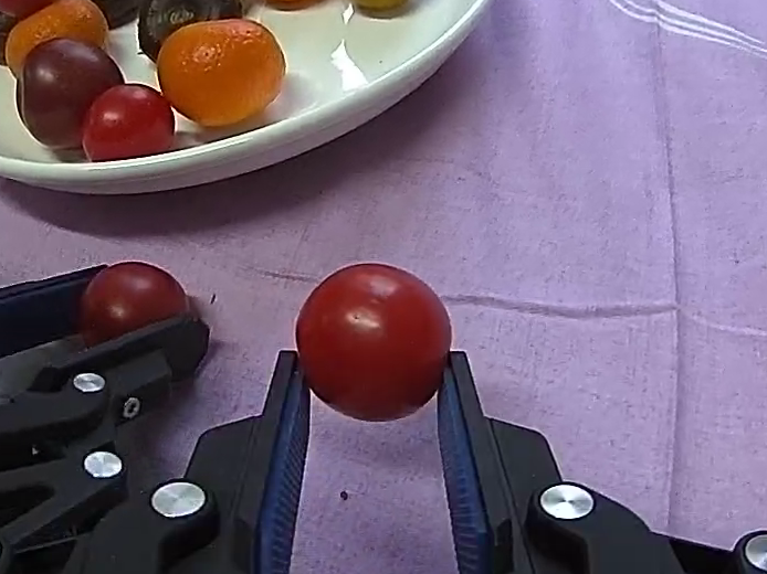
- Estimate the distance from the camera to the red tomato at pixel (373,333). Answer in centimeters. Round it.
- Approximately 11 centimetres.
